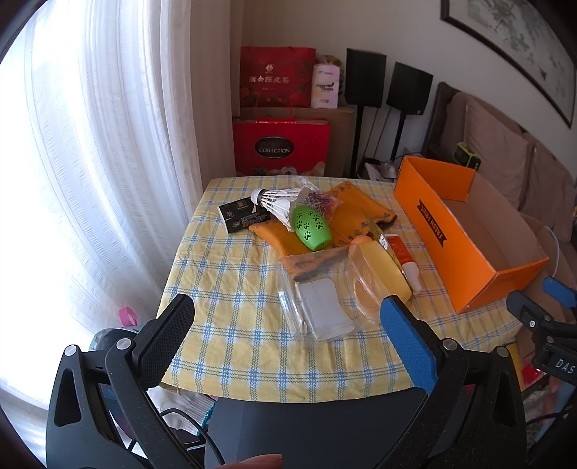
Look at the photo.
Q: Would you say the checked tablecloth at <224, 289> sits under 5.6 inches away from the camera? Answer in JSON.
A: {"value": false}
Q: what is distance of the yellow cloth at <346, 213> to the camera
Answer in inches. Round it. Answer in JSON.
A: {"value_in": 14}
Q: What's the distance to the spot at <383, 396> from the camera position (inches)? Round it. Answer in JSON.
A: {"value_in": 7}
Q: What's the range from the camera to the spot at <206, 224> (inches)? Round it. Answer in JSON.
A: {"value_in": 14}
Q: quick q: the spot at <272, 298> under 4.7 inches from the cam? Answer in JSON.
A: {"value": false}
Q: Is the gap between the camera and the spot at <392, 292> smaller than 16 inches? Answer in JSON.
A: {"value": true}
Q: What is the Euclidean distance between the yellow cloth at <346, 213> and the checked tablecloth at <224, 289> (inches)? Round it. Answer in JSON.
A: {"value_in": 9}
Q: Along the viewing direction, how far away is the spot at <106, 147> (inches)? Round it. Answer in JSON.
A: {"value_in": 10}
